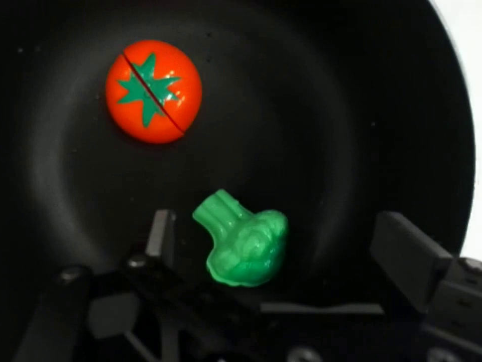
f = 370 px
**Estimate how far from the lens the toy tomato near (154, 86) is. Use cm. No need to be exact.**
21 centimetres, roughly.

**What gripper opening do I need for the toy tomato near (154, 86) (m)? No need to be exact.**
It measures about 0.06 metres.

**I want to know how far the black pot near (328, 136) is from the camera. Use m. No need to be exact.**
That's 0.23 metres.

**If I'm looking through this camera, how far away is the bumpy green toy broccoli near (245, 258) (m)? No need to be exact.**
It's roughly 0.21 metres from the lens.

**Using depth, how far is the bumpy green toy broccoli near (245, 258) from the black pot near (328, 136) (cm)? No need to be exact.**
roughly 9 centimetres

